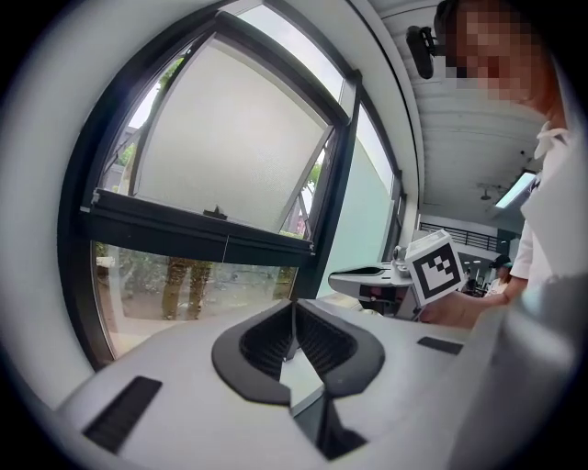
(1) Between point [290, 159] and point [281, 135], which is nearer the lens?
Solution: point [281, 135]
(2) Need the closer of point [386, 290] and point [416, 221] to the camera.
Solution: point [386, 290]
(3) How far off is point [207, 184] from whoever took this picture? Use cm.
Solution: 56.0 cm
